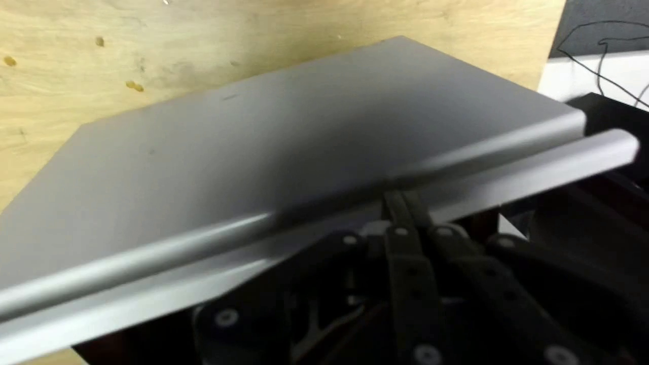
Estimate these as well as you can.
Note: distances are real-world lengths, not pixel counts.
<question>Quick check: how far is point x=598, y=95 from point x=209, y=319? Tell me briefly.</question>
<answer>94.4 centimetres or so.</answer>
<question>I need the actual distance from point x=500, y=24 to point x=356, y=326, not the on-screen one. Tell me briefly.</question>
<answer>53.4 centimetres</answer>
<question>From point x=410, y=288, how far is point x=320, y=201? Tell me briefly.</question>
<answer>I get 9.0 centimetres.</answer>
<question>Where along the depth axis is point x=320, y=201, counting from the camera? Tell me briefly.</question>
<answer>Depth: 17.7 centimetres.</answer>
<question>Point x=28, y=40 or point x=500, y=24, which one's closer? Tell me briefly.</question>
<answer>Point x=28, y=40 is closer.</answer>
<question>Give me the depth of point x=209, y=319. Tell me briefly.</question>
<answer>I'd say 8.5 centimetres.</answer>
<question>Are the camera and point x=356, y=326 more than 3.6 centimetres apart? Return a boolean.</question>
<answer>True</answer>
